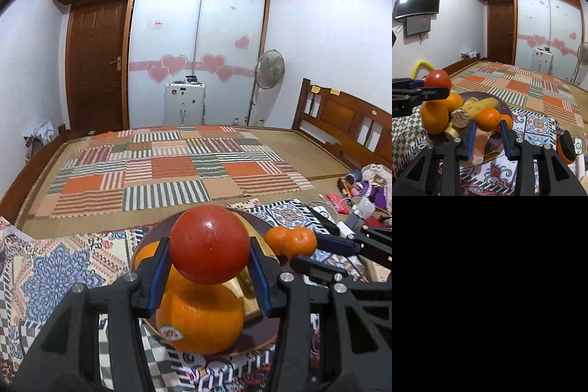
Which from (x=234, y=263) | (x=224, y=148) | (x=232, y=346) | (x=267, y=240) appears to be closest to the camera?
(x=234, y=263)

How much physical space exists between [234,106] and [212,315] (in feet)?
7.361

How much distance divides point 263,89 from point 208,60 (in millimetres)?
671

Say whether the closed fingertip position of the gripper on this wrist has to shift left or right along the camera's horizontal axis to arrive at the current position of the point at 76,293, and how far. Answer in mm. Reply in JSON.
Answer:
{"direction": "left", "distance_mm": 63}

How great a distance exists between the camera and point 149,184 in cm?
66.5

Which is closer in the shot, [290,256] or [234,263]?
[234,263]

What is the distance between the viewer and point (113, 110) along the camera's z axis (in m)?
2.156

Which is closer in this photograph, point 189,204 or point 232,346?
point 232,346

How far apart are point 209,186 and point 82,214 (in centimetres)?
45.7

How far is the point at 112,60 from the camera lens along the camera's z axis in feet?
5.634

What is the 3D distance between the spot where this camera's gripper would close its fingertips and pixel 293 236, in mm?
79

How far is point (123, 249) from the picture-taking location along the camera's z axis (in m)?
0.227

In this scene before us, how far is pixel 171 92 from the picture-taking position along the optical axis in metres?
1.435

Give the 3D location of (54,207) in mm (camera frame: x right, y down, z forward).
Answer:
(-516, 42, 529)

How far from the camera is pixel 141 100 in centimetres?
171.1

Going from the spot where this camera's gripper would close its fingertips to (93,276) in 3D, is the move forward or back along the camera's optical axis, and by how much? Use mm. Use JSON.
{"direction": "forward", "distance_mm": 60}

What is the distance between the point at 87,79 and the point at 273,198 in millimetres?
2577

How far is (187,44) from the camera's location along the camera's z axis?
1433mm

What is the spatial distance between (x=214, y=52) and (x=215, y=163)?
5.151 ft

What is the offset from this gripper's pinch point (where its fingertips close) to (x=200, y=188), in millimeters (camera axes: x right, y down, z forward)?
(7, -59, 525)

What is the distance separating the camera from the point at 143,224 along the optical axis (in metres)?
0.508

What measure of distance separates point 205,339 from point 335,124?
1.510 metres

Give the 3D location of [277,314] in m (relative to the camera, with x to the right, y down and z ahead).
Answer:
(0.033, 0.050, 0.060)

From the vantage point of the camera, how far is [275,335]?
4.80 inches

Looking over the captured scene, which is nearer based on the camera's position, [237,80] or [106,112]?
[237,80]

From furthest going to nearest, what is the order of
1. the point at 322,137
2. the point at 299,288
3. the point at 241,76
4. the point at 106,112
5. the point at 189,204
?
the point at 106,112 > the point at 241,76 > the point at 322,137 > the point at 189,204 > the point at 299,288

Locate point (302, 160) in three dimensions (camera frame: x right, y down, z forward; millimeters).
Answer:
(614, -203, 934)
